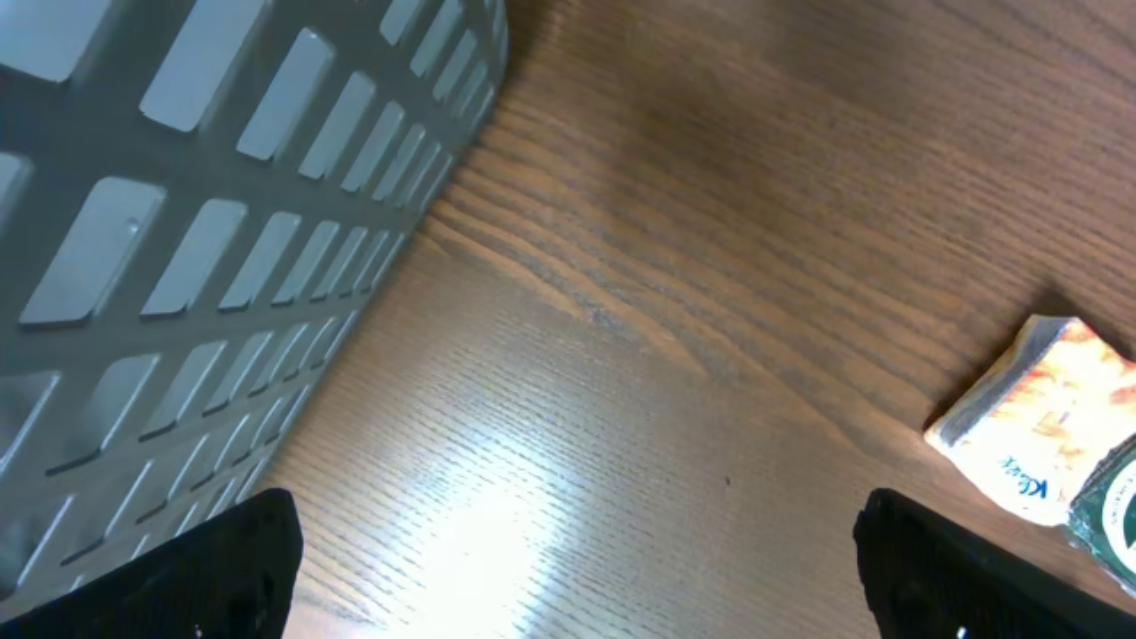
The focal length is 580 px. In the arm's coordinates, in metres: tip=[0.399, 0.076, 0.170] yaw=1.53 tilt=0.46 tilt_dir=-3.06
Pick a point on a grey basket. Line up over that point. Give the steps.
Grey basket: at (238, 132)
Spot straight below the gripper: (591, 391)
Offset right in the image ≈ -0.061 m
Offset up in the image ≈ 0.067 m
Image right, in the arm's axes = (cos(yaw), sin(yaw)) = (cos(1.53), sin(1.53)) = (0.041, 0.999)
Image up, in the arm's axes = (-sin(yaw), cos(yaw)) = (-0.999, 0.041)
Move = offset right · image right + offset up · image up = -0.061 · (0.041, 0.999) + 0.067 · (-0.999, 0.041) = (-0.069, -0.058) m
Goal = tip + move = (0.399, 0.076) + (-0.069, -0.058) = (0.330, 0.018) m
Length of the move = √((-0.069)² + (-0.058)²) = 0.090 m
Lined up before the move (within 0.02 m)? 0.090 ≥ 0.02, so no
